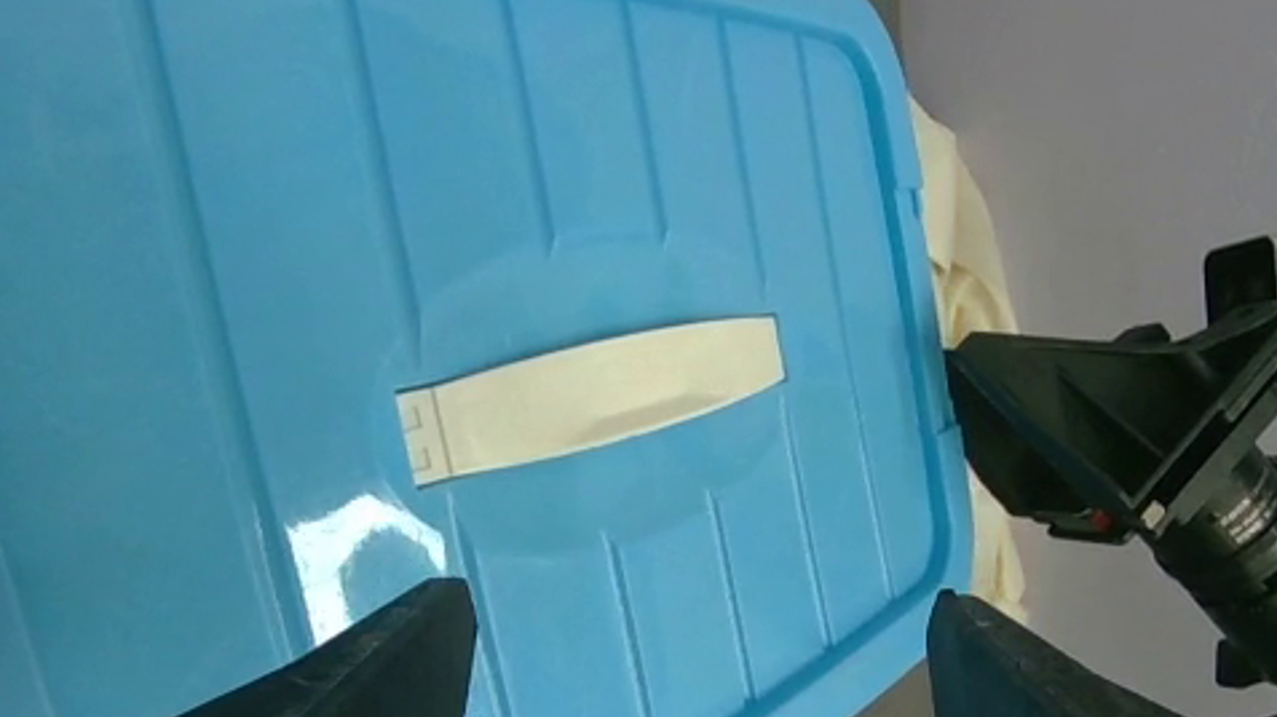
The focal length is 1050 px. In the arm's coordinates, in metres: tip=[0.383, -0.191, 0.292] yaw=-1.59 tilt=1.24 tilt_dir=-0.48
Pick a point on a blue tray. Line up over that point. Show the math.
Blue tray: at (258, 137)
Spot straight below the gripper: (333, 604)
Gap right in the picture ~ -0.024 m
Gap up in the picture ~ 0.086 m
Picture right, in the arm's axes = (cos(yaw), sin(yaw)) = (cos(-1.59), sin(-1.59)) = (-0.019, -1.000)
Picture up, in the arm's axes = (-sin(yaw), cos(yaw)) = (1.000, -0.019)
Move = gap right * picture right + gap up * picture up = -0.024 * (-0.019, -1.000) + 0.086 * (1.000, -0.019) = (0.086, 0.022) m
Goal = tip + move = (0.383, -0.191) + (0.086, 0.022) = (0.469, -0.169) m
Length of the move = sqrt(0.086**2 + 0.022**2) = 0.089 m
Lined up to begin with (within 0.02 m)? 0.089 >= 0.02, so no
